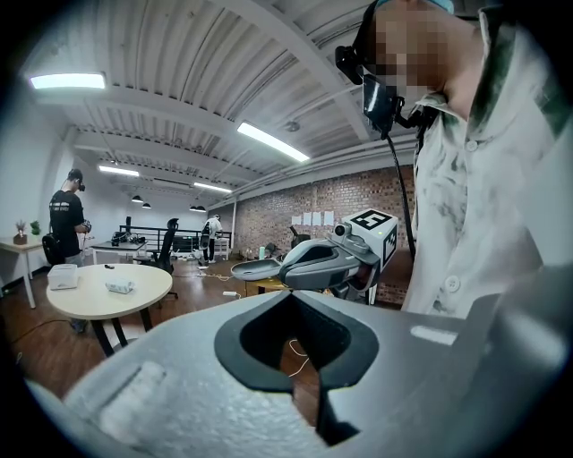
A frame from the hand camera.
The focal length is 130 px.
[request] Give me the range from the camera to the surface at 250,203.
a) 4.8 metres
b) 0.9 metres
c) 2.8 metres
d) 1.6 metres
[reply] a
[request] I want to know how far the surface at 342,164 is from the surface at 261,273.
a) 1.7 metres
b) 0.7 metres
c) 1.1 metres
d) 2.5 metres
[reply] d
[request] depth from camera for the surface at 259,274
a) 2.0 metres
b) 1.1 metres
[reply] b
[request] Which one is closer to the lens, the surface at 295,208 or the surface at 245,127, in this image?
a) the surface at 245,127
b) the surface at 295,208
[reply] a
[request] So how far is the surface at 245,127 from the surface at 250,203?
a) 5.8 metres
b) 3.6 metres
[reply] b
[request] If you measured straight from the surface at 259,274 to the surface at 319,142 with a ruler, what would you get?
a) 2.6 metres
b) 1.7 metres
[reply] a
